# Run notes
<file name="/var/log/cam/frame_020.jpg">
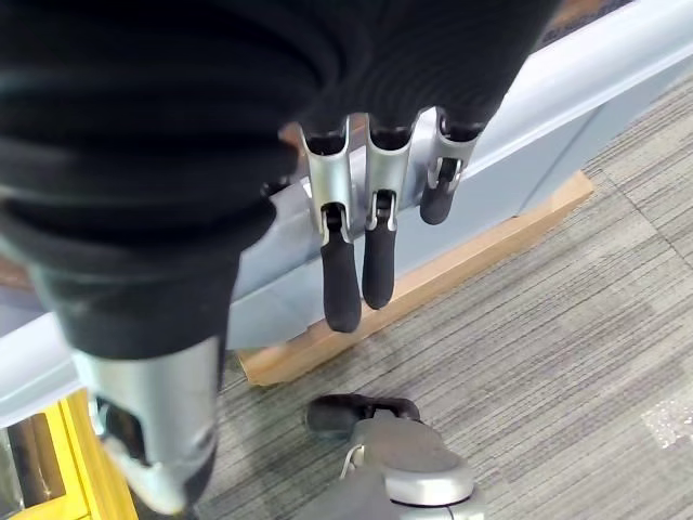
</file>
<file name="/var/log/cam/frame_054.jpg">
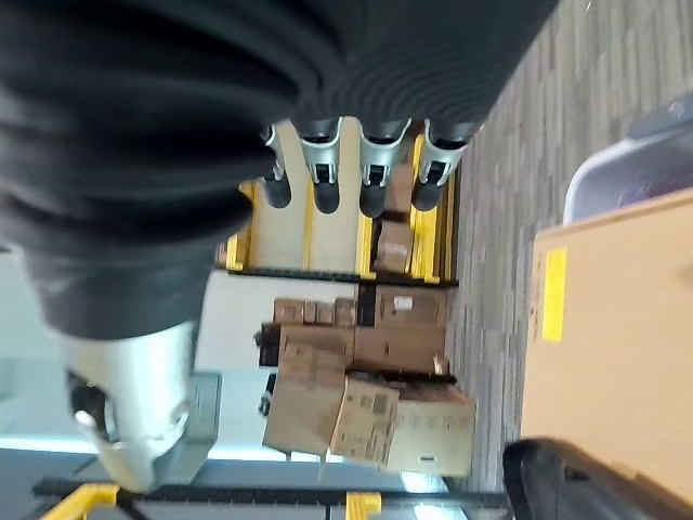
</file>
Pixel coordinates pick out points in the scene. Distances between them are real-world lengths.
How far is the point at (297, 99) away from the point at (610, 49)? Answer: Roughly 1351 mm.
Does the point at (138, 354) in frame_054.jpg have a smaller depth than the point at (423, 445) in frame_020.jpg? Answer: Yep.
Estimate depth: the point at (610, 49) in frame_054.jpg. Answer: Roughly 961 mm.
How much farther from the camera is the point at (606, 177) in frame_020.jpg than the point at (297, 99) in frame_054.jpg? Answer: 651 mm.
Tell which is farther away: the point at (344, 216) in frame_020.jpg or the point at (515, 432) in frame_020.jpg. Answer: The point at (515, 432) in frame_020.jpg.
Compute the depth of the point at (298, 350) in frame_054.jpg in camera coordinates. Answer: Roughly 1802 mm.
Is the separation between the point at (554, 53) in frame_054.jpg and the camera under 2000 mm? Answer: Yep.
